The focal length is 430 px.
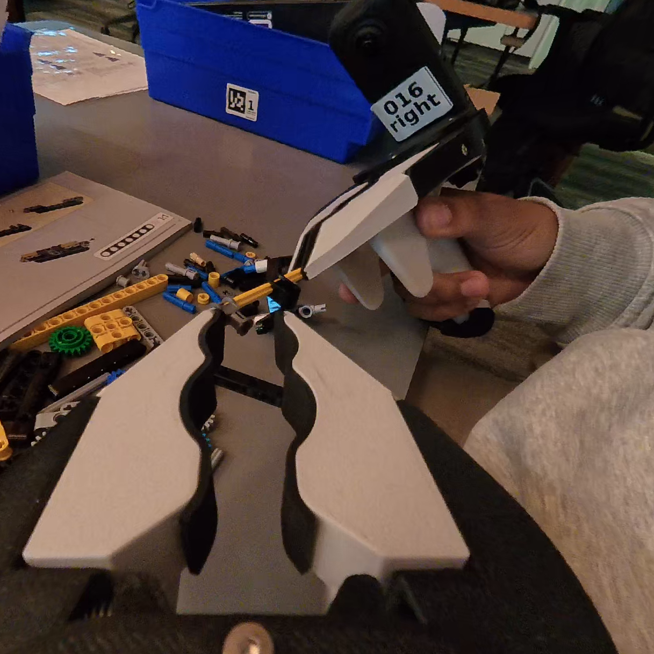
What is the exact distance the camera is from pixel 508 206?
258 mm

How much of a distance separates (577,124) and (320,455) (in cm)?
225.2

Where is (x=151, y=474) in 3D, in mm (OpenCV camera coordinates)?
(-31, 26, 71)

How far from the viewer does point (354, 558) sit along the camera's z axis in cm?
6.6

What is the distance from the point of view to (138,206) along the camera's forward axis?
0.329 metres

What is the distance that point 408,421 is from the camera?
9.2 cm

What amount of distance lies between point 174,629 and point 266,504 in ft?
0.467

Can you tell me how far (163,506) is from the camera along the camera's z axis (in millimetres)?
65

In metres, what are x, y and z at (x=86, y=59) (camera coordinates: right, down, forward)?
(-0.344, -0.375, 0.589)

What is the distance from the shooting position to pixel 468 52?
511.8 cm

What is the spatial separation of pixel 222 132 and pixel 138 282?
0.971 feet

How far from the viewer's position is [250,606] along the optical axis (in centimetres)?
15.2

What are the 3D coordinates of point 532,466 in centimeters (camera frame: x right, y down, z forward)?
(8.5, 6.1, 19.9)

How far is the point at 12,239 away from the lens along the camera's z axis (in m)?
0.262

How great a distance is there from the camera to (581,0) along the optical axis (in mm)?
4447

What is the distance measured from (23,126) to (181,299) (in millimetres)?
189
